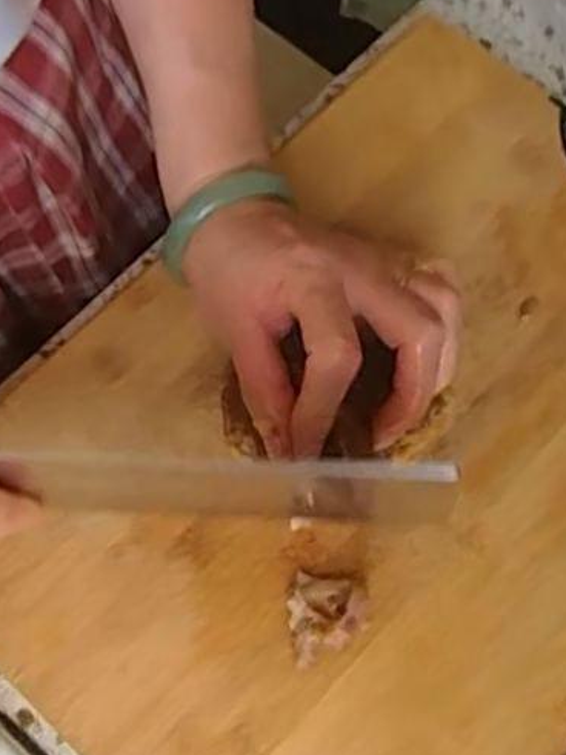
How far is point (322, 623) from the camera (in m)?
0.38
